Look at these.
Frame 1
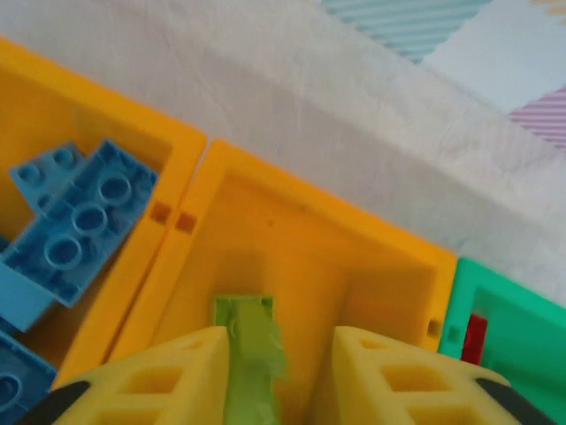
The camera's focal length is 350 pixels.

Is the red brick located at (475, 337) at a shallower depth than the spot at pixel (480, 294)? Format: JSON {"result": false}
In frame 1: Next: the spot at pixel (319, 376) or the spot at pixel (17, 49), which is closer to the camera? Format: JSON {"result": "spot at pixel (17, 49)"}
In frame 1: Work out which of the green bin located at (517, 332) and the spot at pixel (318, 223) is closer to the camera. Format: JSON {"result": "spot at pixel (318, 223)"}
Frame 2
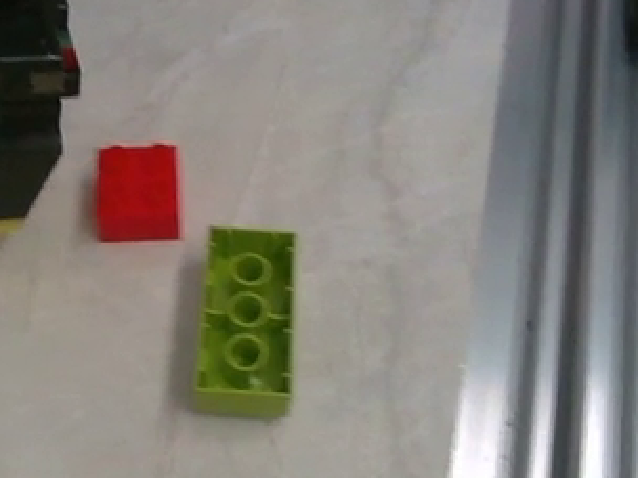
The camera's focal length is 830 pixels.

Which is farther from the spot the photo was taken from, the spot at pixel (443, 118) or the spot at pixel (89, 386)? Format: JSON {"result": "spot at pixel (443, 118)"}
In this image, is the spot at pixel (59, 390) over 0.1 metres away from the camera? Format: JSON {"result": true}
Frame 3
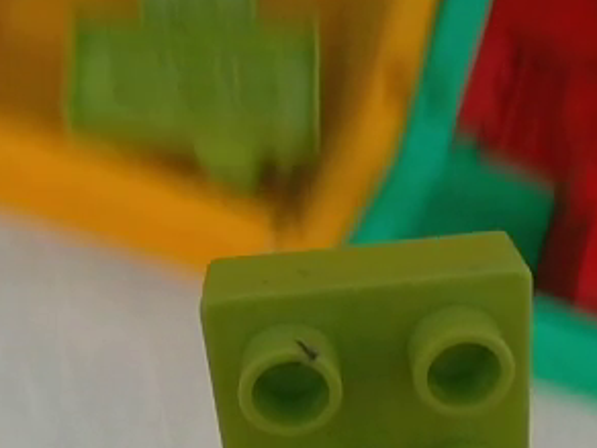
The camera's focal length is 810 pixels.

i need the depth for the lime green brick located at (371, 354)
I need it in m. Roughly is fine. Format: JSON {"result_m": 0.08}
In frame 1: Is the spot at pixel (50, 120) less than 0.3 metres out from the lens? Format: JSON {"result": true}
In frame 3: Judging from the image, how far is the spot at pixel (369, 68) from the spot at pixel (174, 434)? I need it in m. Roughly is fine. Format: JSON {"result_m": 0.13}
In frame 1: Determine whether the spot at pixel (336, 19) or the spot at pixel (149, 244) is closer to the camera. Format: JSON {"result": "spot at pixel (149, 244)"}
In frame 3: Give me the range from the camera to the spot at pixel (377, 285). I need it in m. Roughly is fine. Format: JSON {"result_m": 0.08}
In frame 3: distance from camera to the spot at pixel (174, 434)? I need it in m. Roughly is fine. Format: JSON {"result_m": 0.25}
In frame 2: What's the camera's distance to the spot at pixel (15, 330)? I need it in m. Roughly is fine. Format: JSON {"result_m": 0.28}
